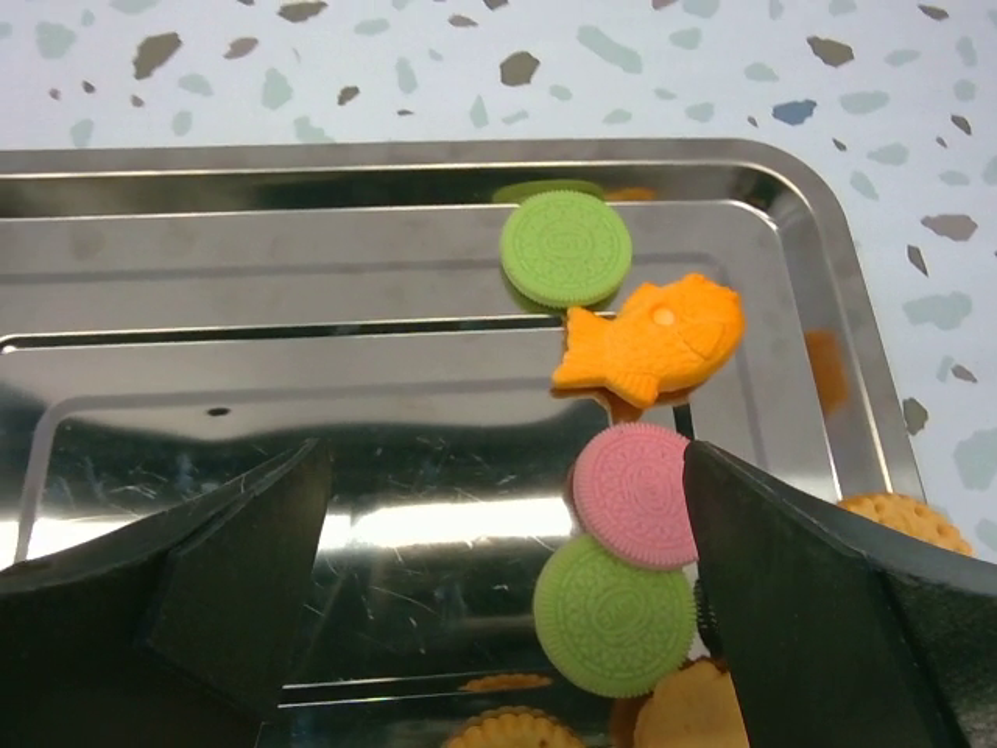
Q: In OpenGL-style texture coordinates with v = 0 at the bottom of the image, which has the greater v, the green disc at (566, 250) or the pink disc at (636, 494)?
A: The green disc.
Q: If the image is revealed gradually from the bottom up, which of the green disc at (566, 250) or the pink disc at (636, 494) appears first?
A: The pink disc.
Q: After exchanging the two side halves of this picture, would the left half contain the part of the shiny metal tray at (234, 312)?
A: No.
